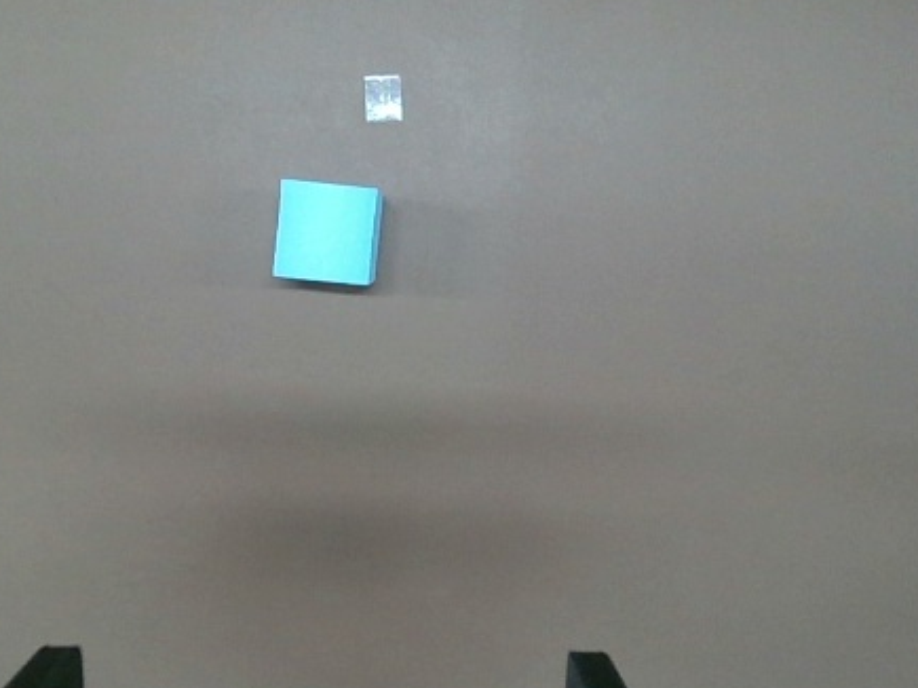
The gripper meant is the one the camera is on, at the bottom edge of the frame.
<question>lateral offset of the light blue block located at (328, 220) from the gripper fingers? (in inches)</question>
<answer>1.0 inches to the left or so.</answer>
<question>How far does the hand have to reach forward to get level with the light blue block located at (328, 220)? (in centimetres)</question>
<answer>The light blue block located at (328, 220): 38.1 centimetres.</answer>
